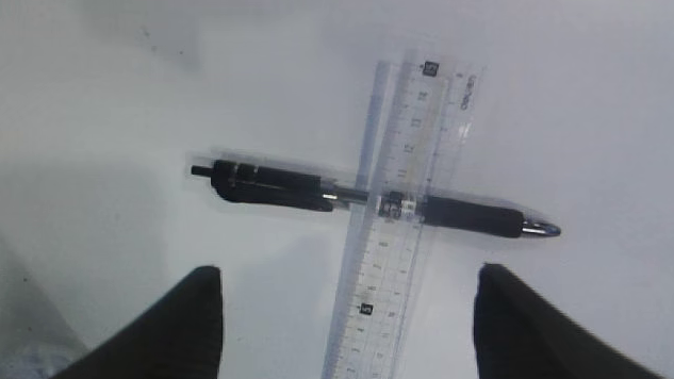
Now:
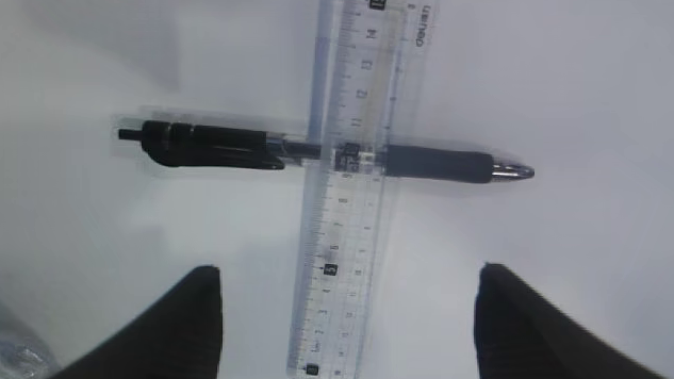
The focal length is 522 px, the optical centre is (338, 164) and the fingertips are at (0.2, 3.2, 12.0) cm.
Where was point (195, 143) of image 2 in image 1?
[257, 182]
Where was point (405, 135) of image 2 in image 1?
[444, 188]
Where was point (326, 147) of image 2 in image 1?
[373, 194]
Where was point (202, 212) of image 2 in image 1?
[255, 246]
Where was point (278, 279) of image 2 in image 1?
[316, 315]
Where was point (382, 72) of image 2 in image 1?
[429, 130]
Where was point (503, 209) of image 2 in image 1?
[530, 264]
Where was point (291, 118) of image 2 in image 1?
[343, 166]
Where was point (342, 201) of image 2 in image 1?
[383, 245]
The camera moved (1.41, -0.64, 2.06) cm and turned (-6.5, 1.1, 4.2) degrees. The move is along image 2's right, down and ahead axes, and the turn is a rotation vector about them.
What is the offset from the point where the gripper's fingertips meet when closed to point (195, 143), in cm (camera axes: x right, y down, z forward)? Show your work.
Same point in image 1: (257, 182)
Lens distortion: small
Corrected for the turn = (257, 182) rotated by (6.5, -1.1, -4.2) degrees = (246, 129)
Parallax in x = 246 - 195 = 51 px
Pixels from centre = 246 - 338 = -92 px
Depth = (focal length * move right - pixels from centre * move ahead) / parallax = (522 * 1.41 - (-92) * 2.06) / 51 = (736.02 - (-189.52)) / 51 = 925.54 / 51 = 18.1 cm
Right of the camera = (x - centre x) * depth / focal length = (195 - 338) * 18.1 / 522 = -5.0 cm
Down from the camera = (y - centre y) * depth / focal length = (143 - 164) * 18.1 / 522 = -0.7 cm
Offset = (right, down, depth) - fingertips = (-5.0, -0.7, 18.1) - (0.2, 3.2, 12.0) = (-5.2, -3.9, 6.1) cm
Would closing now pinch that exact spot? no
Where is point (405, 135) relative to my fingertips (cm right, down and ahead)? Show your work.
Same point in image 1: (444, 188)
Lens distortion: small
Corrected for the turn = (444, 188) rotated by (6.5, -1.1, -4.2) degrees = (433, 121)
Parallax in x = 433 - 405 = 28 px
Pixels from centre = 433 - 338 = 95 px
Depth = (focal length * move right - pixels from centre * move ahead) / parallax = (522 * 1.41 - 95 * 2.06) / 28 = (736.02 - 195.7) / 28 = 540.32 / 28 = 19.3 cm
Right of the camera = (x - centre x) * depth / focal length = (405 - 338) * 19.3 / 522 = 2.5 cm
Down from the camera = (y - centre y) * depth / focal length = (135 - 164) * 19.3 / 522 = -1.1 cm
Offset = (right, down, depth) - fingertips = (2.5, -1.1, 19.3) - (0.2, 3.2, 12.0) = (2.3, -4.3, 7.3) cm
Would closing now pinch that exact spot? no
